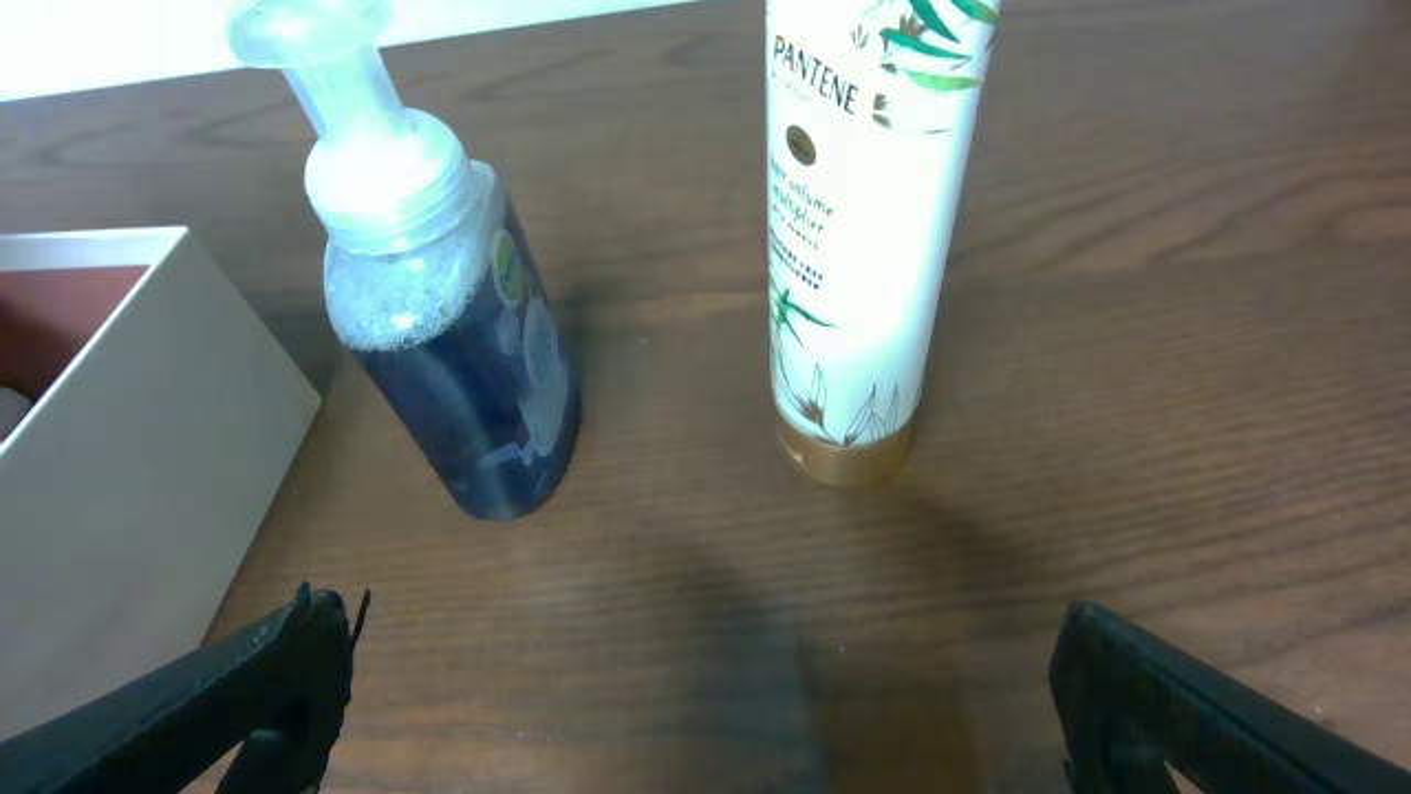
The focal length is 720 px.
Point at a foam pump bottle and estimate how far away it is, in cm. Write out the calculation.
Pixel: (433, 287)
Edge pixels: (325, 280), (512, 212)
Size in pixels = √((512 - 325)² + (280 - 212)²) = 199 px
Physical size ≈ 5.5 cm
Depth = focal length · physical size / size in pixels = 720 · 5.5 / 199 = 19.9 cm
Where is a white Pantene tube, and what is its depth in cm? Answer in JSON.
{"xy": [874, 67], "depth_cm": 13.8}
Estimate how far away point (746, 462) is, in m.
0.261
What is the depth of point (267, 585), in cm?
25.0
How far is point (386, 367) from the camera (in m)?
0.195
